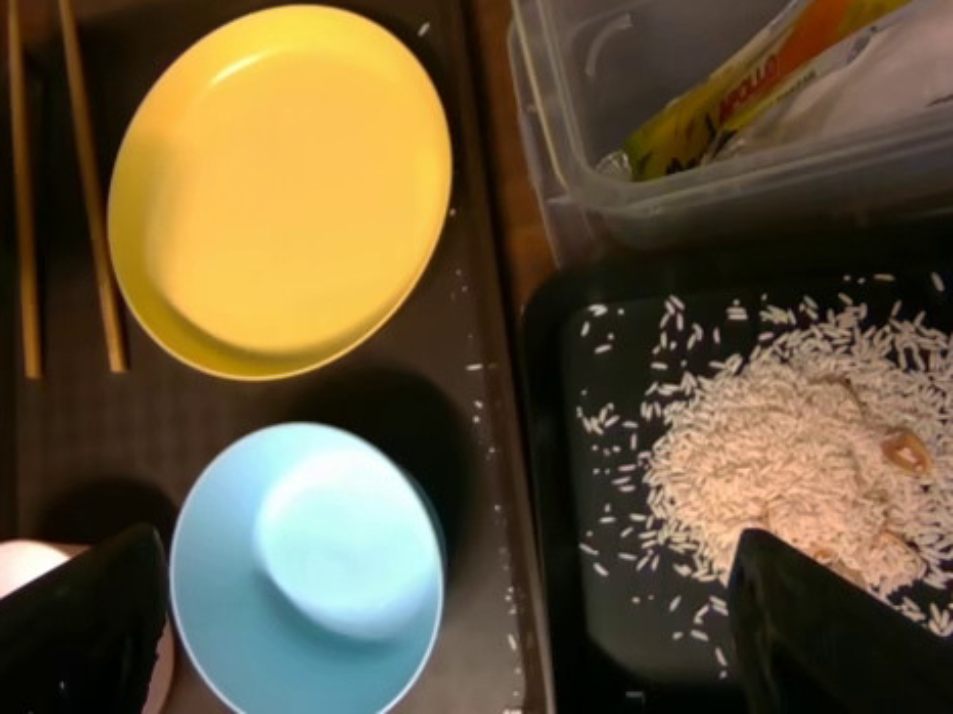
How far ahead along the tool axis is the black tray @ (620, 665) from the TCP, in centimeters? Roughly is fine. 12 cm
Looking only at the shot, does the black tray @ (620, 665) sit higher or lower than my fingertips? lower
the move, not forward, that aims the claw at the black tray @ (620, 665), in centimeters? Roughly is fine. 7 cm right; 16 cm down
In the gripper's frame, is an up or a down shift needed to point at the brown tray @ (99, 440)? down
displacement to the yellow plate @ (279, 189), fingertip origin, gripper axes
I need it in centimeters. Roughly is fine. 8 cm left; 0 cm up; 26 cm forward
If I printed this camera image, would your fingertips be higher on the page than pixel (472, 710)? yes
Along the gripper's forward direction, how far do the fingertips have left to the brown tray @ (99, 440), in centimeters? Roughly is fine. 22 cm
